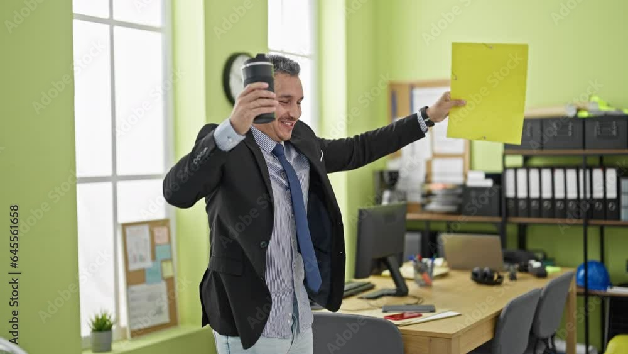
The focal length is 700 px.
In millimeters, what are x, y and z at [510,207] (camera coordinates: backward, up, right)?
(-4973, -220, 1403)

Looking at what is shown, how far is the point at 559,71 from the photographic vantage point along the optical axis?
199 inches

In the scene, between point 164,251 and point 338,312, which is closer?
point 338,312

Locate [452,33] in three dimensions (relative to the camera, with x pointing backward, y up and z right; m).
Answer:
(-5.49, 1.13, 1.09)

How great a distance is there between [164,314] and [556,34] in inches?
133

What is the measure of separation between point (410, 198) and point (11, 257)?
3.38 metres

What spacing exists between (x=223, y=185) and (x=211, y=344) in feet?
7.74

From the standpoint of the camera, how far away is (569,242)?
5074mm

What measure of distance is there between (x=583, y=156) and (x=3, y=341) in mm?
3794

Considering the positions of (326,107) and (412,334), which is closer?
(412,334)

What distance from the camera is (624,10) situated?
4.84 metres

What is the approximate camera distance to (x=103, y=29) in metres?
3.63

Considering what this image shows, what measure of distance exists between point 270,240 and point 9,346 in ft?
2.62

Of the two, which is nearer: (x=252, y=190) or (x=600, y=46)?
(x=252, y=190)

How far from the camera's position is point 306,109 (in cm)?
525

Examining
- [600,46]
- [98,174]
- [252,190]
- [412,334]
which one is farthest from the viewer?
[600,46]

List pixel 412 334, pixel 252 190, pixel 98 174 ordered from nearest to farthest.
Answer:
pixel 252 190, pixel 412 334, pixel 98 174

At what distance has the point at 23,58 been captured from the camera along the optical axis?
9.64ft

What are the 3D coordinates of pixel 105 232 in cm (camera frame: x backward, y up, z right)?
(-364, -29, -109)

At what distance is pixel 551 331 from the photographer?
3617 mm

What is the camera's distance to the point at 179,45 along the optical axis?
4.04 metres

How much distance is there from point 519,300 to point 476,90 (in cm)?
103

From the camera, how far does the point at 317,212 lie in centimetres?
215
